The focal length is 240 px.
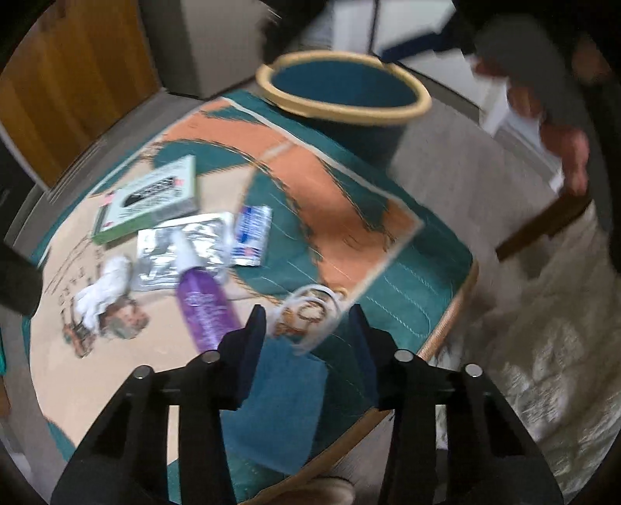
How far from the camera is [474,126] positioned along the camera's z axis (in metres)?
0.71

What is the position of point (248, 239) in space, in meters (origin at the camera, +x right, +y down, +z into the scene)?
(-0.047, -0.012, 0.184)

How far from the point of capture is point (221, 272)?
17.7 centimetres

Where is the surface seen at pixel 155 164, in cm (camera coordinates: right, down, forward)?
(-18.9, -11.2, 23.9)

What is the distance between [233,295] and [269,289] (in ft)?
0.09

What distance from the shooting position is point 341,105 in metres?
0.43

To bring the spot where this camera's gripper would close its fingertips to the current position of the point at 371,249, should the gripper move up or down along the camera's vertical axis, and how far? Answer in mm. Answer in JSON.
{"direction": "up", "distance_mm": 39}

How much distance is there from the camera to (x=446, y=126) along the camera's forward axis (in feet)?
2.22

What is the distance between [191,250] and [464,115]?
1140mm

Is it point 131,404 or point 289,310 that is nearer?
point 131,404

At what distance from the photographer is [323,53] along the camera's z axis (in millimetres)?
330

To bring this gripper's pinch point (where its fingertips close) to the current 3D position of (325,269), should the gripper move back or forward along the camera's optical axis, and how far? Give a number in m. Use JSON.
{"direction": "forward", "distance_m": 0.047}

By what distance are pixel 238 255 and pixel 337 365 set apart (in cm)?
10.8

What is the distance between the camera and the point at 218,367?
0.229 feet

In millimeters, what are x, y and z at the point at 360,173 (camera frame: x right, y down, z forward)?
(52, -79, 220)

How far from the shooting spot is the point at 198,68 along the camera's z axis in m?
0.54

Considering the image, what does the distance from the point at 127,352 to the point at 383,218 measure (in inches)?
9.95

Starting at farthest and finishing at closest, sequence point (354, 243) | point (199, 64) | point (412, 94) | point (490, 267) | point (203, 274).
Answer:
point (199, 64), point (490, 267), point (412, 94), point (354, 243), point (203, 274)

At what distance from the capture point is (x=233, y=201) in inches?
8.31

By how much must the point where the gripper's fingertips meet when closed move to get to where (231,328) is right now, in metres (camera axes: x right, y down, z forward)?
(-0.048, 0.011, 0.011)

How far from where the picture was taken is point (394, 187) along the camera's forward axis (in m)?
0.21

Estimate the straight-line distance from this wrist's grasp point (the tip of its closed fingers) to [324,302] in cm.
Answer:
4.0

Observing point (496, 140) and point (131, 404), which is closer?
point (131, 404)

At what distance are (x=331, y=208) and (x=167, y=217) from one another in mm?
151

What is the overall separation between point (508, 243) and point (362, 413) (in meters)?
0.52

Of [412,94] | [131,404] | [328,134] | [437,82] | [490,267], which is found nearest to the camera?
[131,404]

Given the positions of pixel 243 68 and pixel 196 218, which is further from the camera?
pixel 243 68
